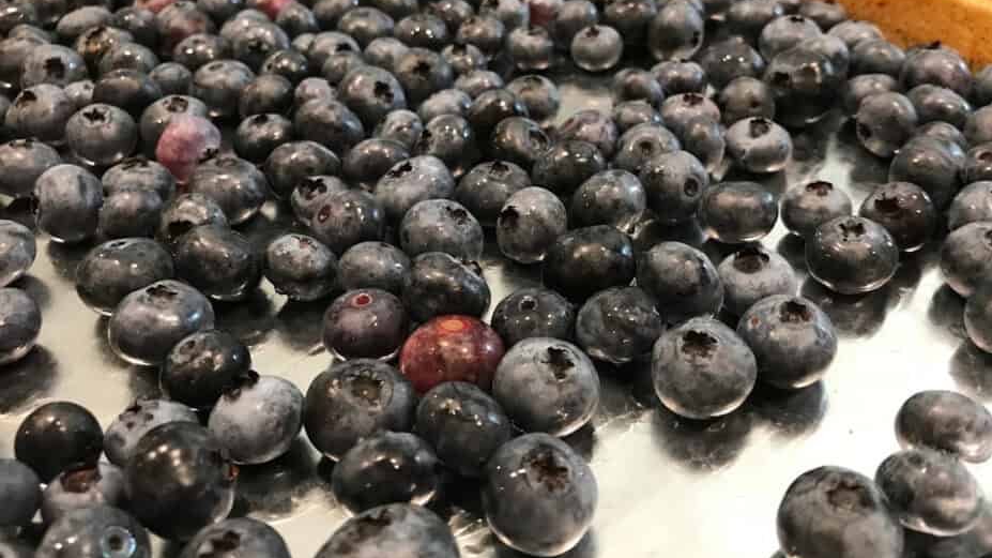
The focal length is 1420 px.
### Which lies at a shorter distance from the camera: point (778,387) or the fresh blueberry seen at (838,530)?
fresh blueberry seen at (838,530)

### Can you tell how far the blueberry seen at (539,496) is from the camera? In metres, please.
0.165

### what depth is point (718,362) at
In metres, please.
0.185

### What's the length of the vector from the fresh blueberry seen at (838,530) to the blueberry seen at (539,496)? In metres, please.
0.034

